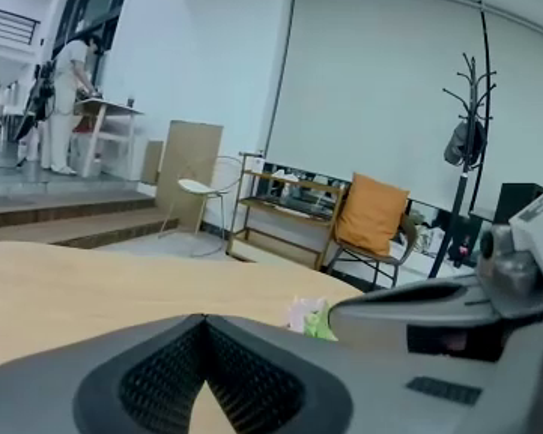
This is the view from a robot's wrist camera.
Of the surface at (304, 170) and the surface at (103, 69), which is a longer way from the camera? The surface at (103, 69).
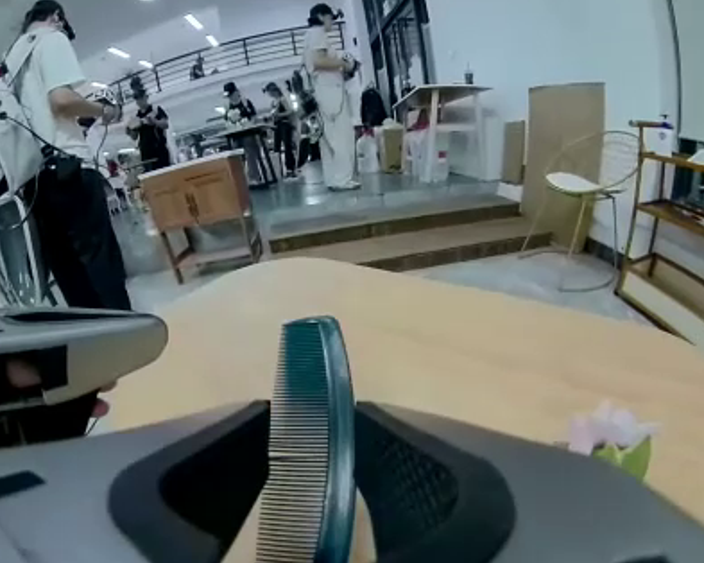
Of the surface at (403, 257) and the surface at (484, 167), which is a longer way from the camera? The surface at (484, 167).
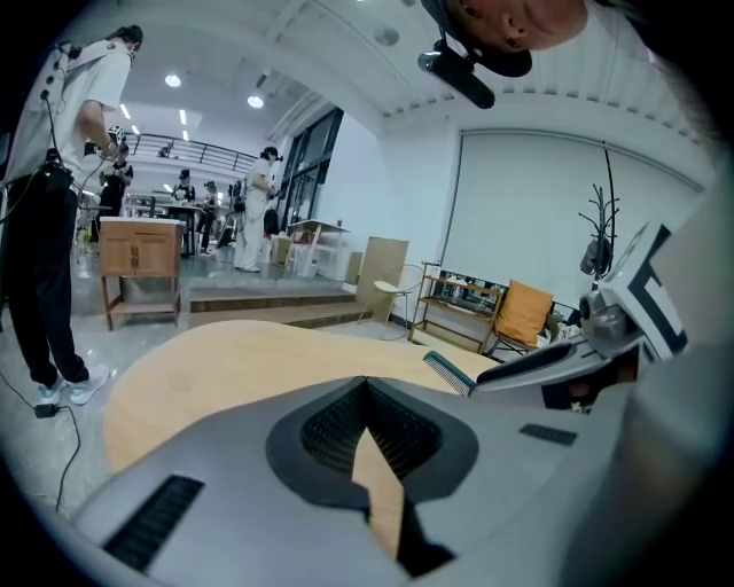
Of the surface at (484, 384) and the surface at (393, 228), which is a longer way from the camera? The surface at (393, 228).
